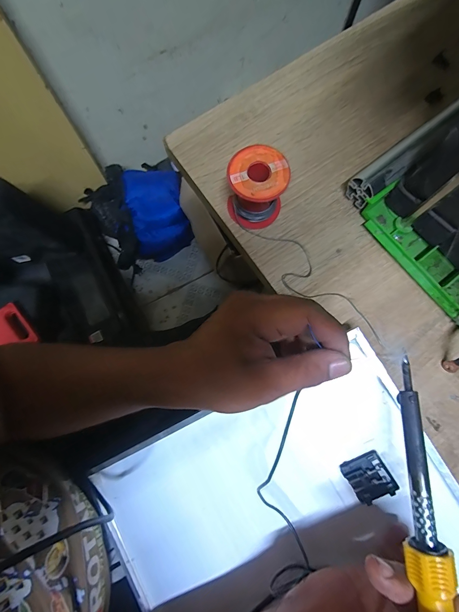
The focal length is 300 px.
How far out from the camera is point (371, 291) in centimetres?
28.8

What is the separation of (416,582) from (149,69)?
1.038 metres

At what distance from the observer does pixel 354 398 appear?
26.8cm

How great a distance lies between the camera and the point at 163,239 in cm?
94.7

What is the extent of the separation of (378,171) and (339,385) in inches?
7.84

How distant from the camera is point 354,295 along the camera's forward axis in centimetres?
28.7

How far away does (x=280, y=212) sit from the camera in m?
0.305

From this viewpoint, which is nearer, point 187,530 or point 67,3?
point 187,530

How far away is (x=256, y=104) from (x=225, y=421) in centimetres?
34.1

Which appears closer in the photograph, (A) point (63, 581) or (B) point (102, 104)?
(A) point (63, 581)

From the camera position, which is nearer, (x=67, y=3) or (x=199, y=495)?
(x=199, y=495)

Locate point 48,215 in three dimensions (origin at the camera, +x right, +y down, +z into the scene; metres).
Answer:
(-0.455, -0.228, 0.750)

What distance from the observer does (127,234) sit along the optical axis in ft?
3.111

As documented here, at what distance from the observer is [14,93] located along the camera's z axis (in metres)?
0.641

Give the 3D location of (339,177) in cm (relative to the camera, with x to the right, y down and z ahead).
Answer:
(11.4, -13.4, 31.0)

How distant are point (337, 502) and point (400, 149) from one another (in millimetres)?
330

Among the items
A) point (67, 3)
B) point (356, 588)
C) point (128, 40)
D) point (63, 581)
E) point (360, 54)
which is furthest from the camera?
point (128, 40)

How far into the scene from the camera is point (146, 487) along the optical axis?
338 millimetres

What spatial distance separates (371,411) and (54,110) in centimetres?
89.1

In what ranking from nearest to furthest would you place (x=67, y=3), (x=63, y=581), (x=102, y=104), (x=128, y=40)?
(x=63, y=581) < (x=67, y=3) < (x=128, y=40) < (x=102, y=104)

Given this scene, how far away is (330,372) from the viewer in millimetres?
199

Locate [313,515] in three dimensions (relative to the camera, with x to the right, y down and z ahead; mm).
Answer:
(78, 194, 276)

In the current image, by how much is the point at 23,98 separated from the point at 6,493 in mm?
776
